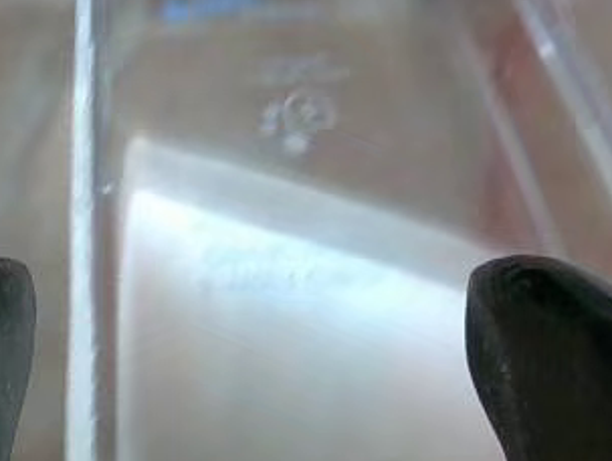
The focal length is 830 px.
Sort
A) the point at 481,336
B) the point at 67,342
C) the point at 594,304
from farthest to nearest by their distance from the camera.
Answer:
the point at 67,342 → the point at 481,336 → the point at 594,304

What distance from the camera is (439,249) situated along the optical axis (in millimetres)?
154

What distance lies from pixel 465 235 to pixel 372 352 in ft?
0.104

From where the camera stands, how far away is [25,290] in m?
0.104

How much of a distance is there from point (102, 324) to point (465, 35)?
0.355ft

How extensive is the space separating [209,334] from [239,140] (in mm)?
46

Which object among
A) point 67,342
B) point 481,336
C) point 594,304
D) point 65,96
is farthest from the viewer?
point 65,96

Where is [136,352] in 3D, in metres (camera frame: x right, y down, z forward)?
(-0.028, 0.020, 0.134)

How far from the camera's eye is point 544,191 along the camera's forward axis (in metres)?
0.165

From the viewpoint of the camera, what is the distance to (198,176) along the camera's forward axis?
159 millimetres

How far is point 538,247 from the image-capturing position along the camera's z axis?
0.511ft

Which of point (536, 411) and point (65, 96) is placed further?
point (65, 96)

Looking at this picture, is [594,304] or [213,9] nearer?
[594,304]

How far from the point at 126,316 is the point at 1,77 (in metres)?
0.070

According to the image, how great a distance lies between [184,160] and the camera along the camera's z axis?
0.161m

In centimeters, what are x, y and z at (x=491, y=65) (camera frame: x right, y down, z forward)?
(4.0, -3.6, 18.6)

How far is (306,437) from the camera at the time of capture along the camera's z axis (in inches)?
5.07

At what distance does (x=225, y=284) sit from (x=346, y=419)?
32mm

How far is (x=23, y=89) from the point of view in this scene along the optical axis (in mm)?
171

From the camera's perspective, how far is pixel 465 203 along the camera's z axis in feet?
0.528

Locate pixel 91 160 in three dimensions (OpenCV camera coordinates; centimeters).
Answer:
(-4.3, -1.4, 16.0)

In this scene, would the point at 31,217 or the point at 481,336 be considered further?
the point at 31,217
